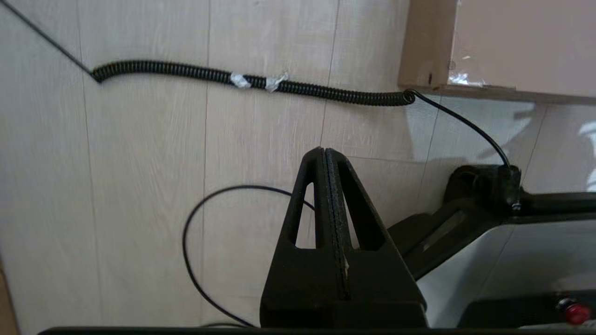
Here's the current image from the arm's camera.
Please tell me the depth of the point at (488, 283) as seen from the camera. Round it. Spell it out. -> thirty-four centimetres
Work out which of the point at (350, 151) and the point at (233, 321) is closer to the camera. -> the point at (350, 151)
Need depth of the point at (526, 295) from the camera. Round it. Spell it out. -> thirty-five centimetres
How far off is the point at (564, 270) from whoever took this picture? Round it. Spell it out. -> thirty-four centimetres
Depth of the point at (498, 250) from the viewer? Round it. Spell it out. -> thirty-three centimetres
Estimate how far from the lens the point at (439, 243) is. Round it. Spell it out. -> thirty-six centimetres
